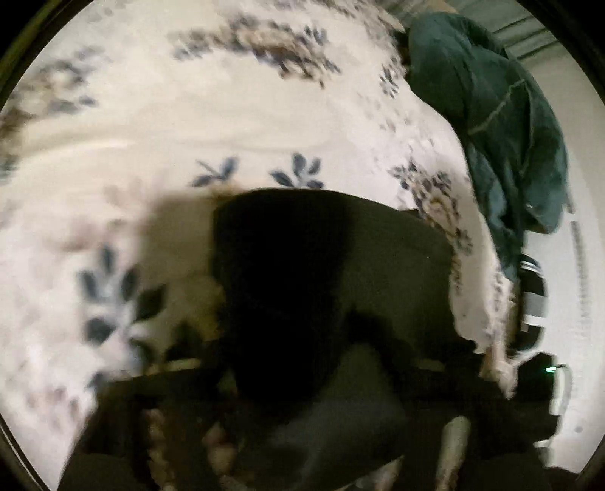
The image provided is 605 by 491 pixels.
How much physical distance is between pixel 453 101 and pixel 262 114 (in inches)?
19.66

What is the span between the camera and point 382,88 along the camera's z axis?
0.33m

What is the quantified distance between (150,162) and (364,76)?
0.38 meters

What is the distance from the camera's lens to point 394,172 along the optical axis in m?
0.28

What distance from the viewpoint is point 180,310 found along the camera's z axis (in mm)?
136

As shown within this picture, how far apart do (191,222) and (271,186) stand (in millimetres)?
72

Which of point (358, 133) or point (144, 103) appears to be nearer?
point (144, 103)

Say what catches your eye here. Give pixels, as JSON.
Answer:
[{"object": "dark green garment", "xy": [503, 125]}, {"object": "small black garment", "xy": [303, 272]}]

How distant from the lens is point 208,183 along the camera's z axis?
159 millimetres

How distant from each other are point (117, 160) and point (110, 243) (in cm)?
6.5

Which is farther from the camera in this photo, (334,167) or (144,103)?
(334,167)

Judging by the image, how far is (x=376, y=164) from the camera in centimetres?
25.9

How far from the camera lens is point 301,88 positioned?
225 mm

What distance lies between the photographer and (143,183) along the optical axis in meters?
0.13

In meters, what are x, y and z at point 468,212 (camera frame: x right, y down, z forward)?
(0.347, -0.093, 0.397)

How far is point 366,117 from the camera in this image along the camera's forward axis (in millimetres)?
274

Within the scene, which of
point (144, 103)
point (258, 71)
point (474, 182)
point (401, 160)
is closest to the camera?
point (144, 103)

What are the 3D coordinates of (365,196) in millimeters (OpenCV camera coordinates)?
(65, -64, 237)
